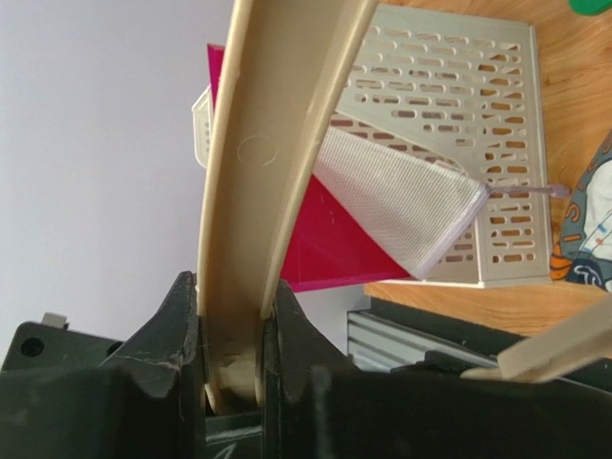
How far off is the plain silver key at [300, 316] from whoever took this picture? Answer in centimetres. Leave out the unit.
Not found.
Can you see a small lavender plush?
No.
